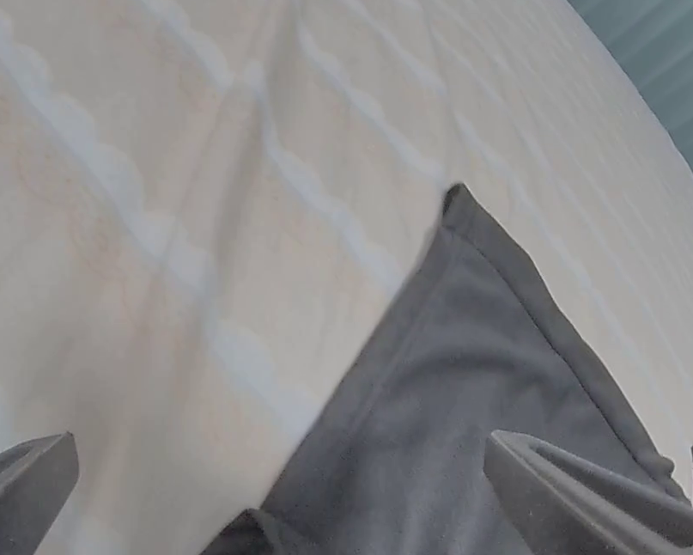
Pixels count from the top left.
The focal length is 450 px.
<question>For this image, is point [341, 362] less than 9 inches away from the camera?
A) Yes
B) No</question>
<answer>A</answer>
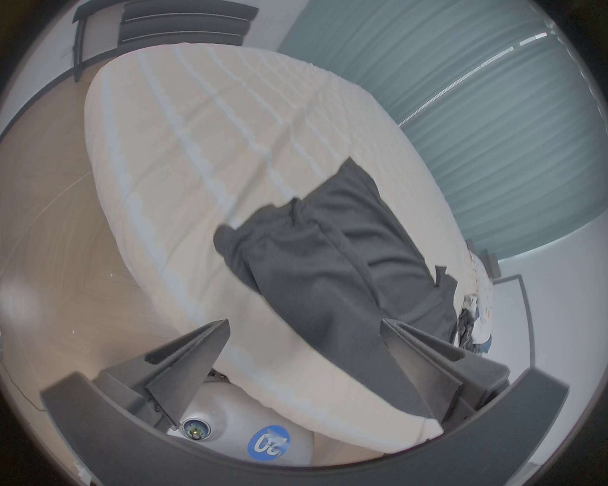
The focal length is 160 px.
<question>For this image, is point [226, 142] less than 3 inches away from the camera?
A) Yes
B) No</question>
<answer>B</answer>
